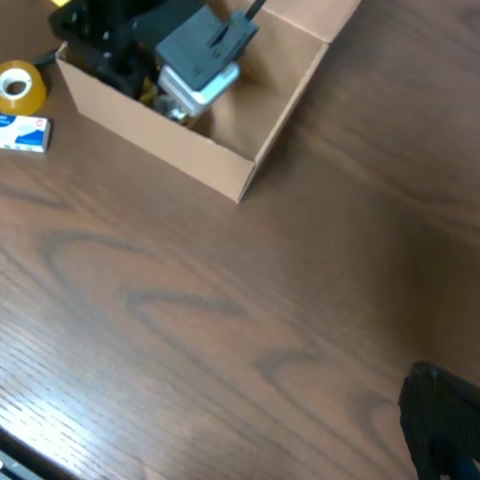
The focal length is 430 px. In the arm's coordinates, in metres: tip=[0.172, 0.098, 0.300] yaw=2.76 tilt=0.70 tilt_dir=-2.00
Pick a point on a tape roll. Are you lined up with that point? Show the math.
Tape roll: at (15, 87)
Going straight down, the gripper lands at: (173, 367)
Gap right in the image ~ -0.169 m
Gap up in the image ~ 0.277 m
Image right, in the arm's axes = (cos(yaw), sin(yaw)) = (cos(2.76), sin(2.76)) = (-0.928, 0.372)
Image up, in the arm's axes = (-sin(yaw), cos(yaw)) = (-0.372, -0.928)
Move = gap right * image right + gap up * image up = -0.169 * (-0.928, 0.372) + 0.277 * (-0.372, -0.928) = (0.054, -0.320) m
New position = tip + move = (0.172, 0.098) + (0.054, -0.320) = (0.226, -0.222) m
Length of the move = sqrt(0.054**2 + (-0.320)**2) = 0.325 m
Lined up (within 0.02 m)? 0.325 >= 0.02, so no
